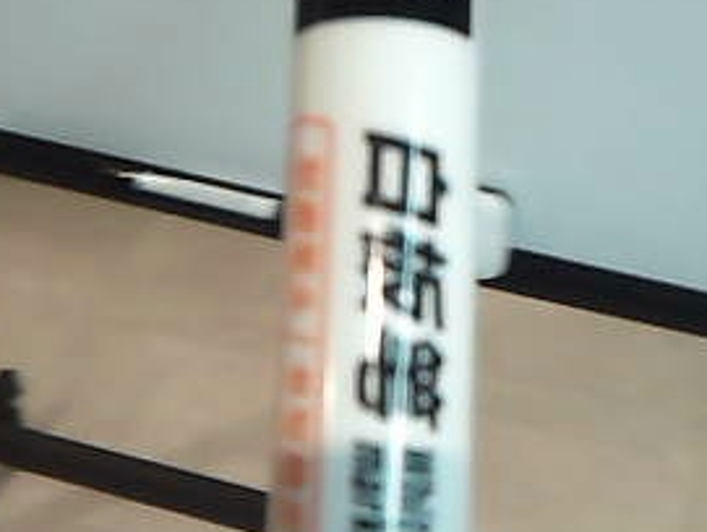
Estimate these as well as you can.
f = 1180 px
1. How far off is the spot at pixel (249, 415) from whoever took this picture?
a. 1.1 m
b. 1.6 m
b.
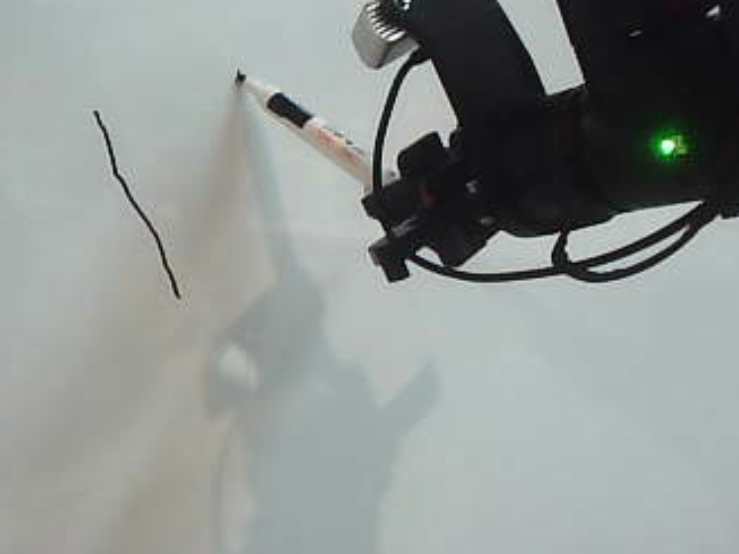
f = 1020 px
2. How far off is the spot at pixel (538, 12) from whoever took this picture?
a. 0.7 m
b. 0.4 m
a.
